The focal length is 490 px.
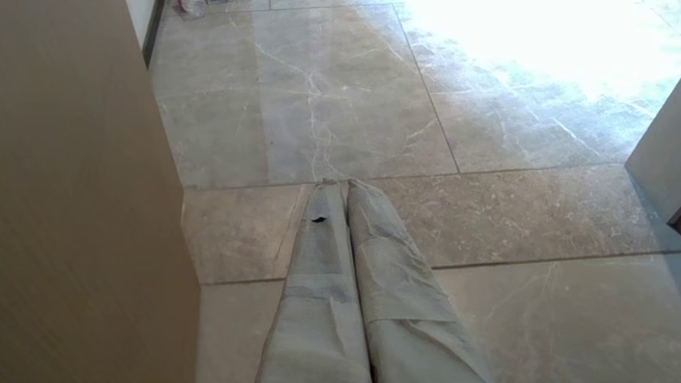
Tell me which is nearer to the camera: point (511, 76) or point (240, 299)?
point (240, 299)

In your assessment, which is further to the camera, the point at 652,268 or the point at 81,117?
the point at 652,268

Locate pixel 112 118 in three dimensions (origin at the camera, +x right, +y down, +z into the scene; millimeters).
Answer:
(-247, -79, 515)

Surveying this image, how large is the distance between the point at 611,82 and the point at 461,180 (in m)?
0.600

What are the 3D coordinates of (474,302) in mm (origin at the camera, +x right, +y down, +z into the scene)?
(236, 200, 884)

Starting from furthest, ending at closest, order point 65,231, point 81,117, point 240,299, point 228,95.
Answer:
point 228,95, point 240,299, point 81,117, point 65,231

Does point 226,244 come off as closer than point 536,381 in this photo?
No

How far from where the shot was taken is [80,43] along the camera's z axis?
1.464 ft

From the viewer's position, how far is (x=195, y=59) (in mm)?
1427

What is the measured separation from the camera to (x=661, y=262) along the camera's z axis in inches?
37.94

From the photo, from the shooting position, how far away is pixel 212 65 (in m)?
1.404

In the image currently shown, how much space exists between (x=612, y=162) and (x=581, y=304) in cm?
42.2

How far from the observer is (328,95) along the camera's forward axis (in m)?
1.310

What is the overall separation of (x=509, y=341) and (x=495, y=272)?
0.469 ft

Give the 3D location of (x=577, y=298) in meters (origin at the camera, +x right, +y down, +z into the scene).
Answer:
(0.422, 0.193, 0.901)

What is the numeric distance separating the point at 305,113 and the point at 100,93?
78.9cm

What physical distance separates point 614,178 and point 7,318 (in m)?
1.166

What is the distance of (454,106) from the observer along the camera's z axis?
1290 millimetres

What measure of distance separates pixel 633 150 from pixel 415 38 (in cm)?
68.7

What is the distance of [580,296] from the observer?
0.904 meters

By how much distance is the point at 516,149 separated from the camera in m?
1.182

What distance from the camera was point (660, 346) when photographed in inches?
33.13

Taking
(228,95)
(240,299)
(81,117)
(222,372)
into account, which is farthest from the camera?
(228,95)
